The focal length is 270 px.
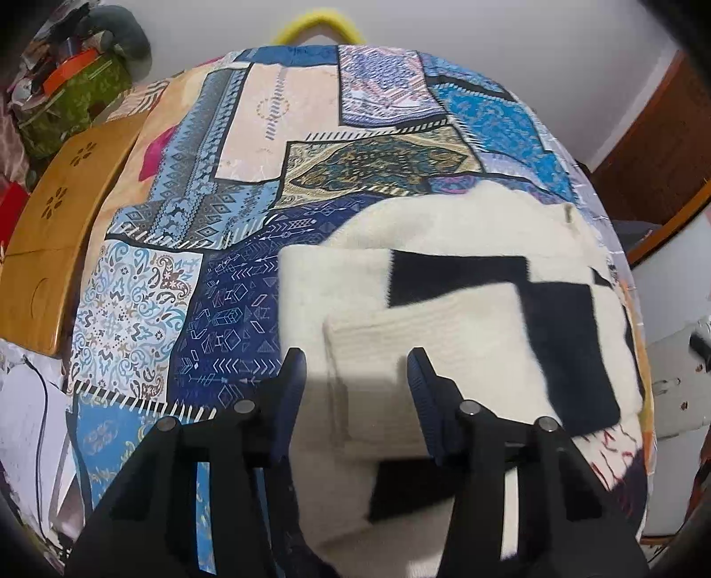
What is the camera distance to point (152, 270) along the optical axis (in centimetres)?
19.2

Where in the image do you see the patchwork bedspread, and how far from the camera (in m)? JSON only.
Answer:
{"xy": [266, 133], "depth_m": 0.336}

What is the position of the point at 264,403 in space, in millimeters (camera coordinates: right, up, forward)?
(-31, -39, 82)

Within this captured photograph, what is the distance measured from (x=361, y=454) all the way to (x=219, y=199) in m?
0.278

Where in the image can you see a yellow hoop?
(316, 20)

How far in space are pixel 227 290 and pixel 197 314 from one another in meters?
0.034

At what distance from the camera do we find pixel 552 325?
142 mm

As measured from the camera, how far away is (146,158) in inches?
10.78

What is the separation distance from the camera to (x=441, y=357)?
12.8 cm

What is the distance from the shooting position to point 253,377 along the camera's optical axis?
5.71 inches

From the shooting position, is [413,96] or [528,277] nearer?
[528,277]

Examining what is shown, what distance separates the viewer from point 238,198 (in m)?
0.276

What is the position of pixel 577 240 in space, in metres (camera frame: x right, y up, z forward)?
(0.224, 0.047, 0.205)

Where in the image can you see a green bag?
(75, 98)

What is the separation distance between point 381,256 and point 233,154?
0.281 meters

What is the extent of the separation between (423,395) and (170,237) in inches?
10.12

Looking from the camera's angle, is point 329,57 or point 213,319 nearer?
point 213,319

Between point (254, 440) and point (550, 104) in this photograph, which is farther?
point (550, 104)

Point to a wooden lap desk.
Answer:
(48, 231)

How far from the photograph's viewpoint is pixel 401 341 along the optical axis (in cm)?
13.1

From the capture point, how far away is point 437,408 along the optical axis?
7.9cm
